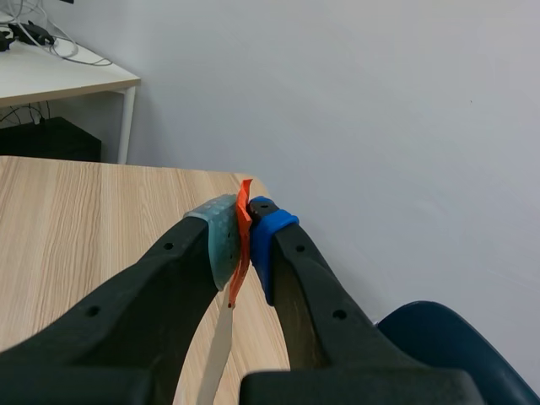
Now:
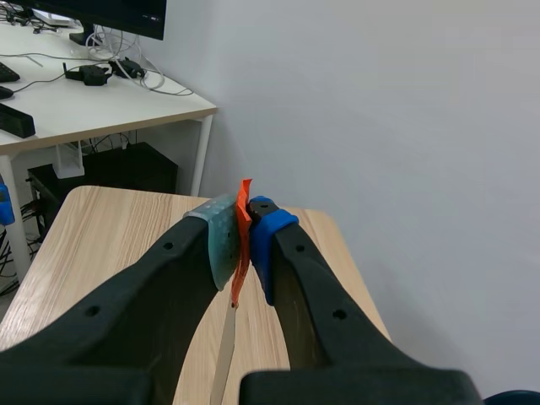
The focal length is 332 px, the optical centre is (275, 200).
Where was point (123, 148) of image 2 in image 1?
[36, 123]
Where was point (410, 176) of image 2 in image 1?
[328, 140]
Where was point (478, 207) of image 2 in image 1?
[384, 163]
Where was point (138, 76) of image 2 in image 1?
[47, 43]
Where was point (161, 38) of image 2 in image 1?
[71, 2]
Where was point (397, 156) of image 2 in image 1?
[316, 122]
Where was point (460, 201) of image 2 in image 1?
[369, 159]
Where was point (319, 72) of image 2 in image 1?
[241, 43]
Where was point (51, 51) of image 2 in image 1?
out of view
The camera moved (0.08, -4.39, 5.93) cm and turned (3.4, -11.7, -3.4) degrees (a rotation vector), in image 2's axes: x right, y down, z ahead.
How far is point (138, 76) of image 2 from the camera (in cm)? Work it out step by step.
Same point in image 1: (47, 43)
Lens distortion: small
Corrected for the turn = (47, 43) rotated by (-3.4, 11.7, 3.4) degrees = (147, 71)
Parallax in x = 147 - 138 = 9 px, too small to triangulate
Depth ≈ 121.0 cm
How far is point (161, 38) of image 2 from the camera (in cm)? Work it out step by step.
Same point in image 1: (71, 2)
Lens distortion: small
Corrected for the turn = (71, 2) rotated by (-3.4, 11.7, 3.4) degrees = (169, 36)
Parallax in x = 169 - 161 = 8 px, too small to triangulate
Depth ≈ 109.8 cm
